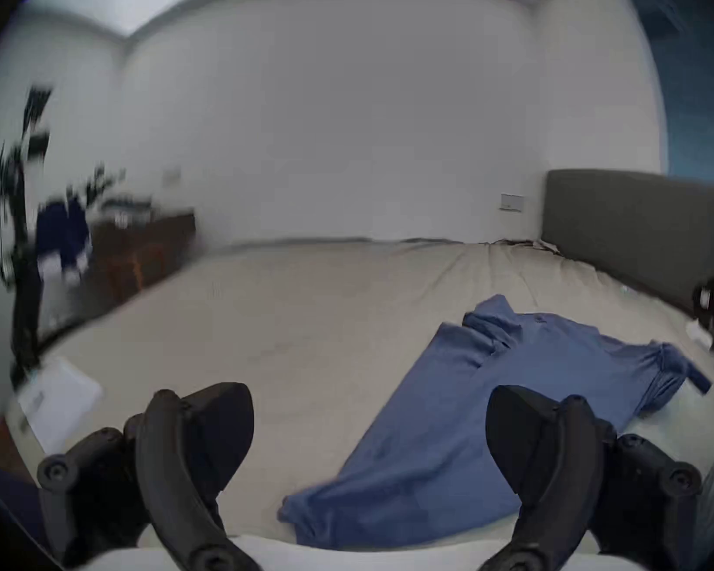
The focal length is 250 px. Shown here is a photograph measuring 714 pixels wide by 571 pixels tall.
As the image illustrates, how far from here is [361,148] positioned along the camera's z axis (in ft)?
3.96

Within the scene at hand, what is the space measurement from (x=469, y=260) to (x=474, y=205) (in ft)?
1.68

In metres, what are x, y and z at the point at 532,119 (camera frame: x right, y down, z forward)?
(1.082, -1.026, 1.038)

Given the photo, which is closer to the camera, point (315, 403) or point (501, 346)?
point (315, 403)

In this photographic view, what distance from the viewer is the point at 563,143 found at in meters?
1.06

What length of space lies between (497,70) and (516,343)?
1.59 metres

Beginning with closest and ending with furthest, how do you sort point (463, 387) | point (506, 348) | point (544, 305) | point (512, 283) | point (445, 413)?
point (445, 413)
point (463, 387)
point (506, 348)
point (544, 305)
point (512, 283)

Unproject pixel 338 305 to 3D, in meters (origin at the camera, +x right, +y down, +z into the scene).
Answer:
(-0.050, 0.052, 0.647)

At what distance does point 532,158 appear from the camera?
45.00 inches

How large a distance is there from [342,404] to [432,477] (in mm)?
165

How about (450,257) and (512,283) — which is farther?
(450,257)

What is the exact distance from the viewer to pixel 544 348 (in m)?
0.40

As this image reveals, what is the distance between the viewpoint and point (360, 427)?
0.30 metres

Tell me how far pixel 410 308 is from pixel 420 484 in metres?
0.44

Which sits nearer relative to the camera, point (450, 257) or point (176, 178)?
point (450, 257)

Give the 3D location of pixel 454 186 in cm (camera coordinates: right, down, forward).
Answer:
(55.0, -56.3, 126.0)

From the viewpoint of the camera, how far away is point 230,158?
1233 millimetres

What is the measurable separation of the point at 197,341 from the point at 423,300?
1.875 ft

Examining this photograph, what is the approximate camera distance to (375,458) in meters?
0.25

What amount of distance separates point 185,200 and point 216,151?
389 mm

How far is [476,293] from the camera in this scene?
2.215 ft

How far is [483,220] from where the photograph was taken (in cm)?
132.3

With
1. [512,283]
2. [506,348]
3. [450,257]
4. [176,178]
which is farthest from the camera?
[176,178]
